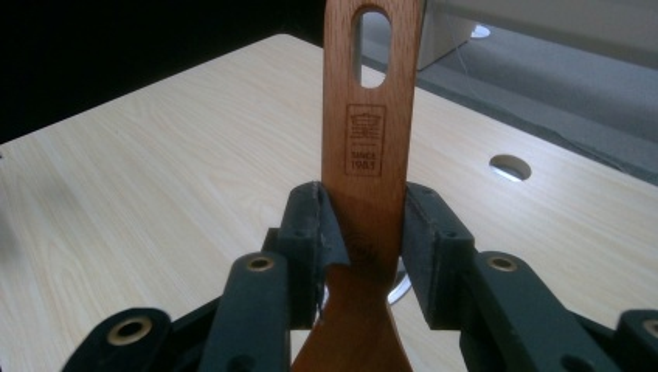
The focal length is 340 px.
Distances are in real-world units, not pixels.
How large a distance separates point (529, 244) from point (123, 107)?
1.947ft

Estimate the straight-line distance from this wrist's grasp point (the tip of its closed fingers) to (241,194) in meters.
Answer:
0.309

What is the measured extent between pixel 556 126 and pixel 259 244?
1.765m

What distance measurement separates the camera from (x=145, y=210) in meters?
0.389

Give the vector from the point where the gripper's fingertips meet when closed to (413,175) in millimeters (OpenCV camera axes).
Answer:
(95, -18, 300)

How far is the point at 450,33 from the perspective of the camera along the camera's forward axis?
196.8cm

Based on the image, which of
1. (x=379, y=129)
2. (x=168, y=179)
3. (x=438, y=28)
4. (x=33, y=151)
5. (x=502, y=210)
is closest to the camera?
(x=379, y=129)

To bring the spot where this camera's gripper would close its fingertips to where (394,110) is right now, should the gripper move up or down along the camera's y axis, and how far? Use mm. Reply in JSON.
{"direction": "up", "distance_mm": 27}

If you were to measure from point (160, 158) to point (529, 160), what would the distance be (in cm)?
48.0

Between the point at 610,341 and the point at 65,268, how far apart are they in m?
0.426

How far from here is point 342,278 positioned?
0.099 meters

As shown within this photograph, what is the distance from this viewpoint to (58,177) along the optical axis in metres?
0.430

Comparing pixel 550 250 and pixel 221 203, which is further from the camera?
pixel 221 203

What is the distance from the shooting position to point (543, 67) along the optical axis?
1.991 m

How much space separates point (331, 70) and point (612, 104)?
222.6cm

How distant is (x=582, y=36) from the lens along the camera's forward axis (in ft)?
4.483

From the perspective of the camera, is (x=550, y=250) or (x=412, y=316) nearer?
(x=412, y=316)

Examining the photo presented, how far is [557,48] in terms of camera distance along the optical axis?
7.018 ft

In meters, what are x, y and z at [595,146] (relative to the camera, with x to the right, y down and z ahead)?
(1.213, -0.179, 1.521)

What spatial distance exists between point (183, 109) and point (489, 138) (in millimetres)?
453

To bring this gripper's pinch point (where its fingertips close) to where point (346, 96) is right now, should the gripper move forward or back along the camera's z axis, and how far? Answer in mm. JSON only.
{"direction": "back", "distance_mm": 22}

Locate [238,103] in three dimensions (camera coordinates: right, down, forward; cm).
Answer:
(-14.2, -13.0, 53.1)

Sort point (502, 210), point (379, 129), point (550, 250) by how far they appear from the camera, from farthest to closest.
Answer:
point (502, 210) > point (550, 250) > point (379, 129)

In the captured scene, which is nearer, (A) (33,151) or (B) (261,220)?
(B) (261,220)

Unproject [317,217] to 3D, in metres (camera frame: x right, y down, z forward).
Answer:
(-0.003, 0.008, 0.083)

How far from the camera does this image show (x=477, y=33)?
2.299m

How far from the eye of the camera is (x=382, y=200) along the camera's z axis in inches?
3.75
